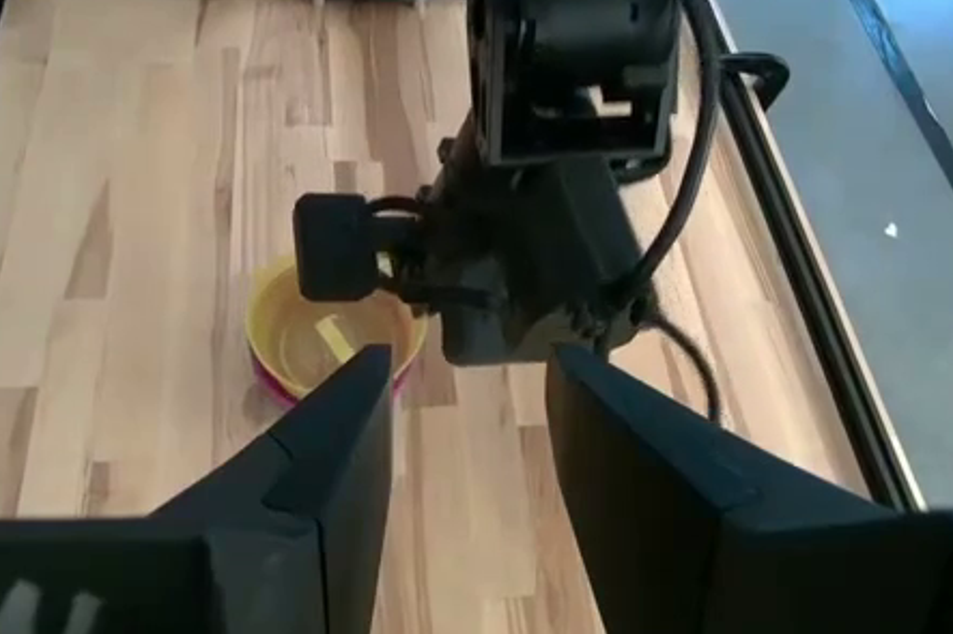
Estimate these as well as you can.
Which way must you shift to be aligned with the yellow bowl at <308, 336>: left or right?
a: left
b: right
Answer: a
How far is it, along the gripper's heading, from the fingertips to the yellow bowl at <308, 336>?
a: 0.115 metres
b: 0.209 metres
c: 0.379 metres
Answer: c
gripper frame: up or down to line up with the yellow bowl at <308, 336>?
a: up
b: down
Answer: b
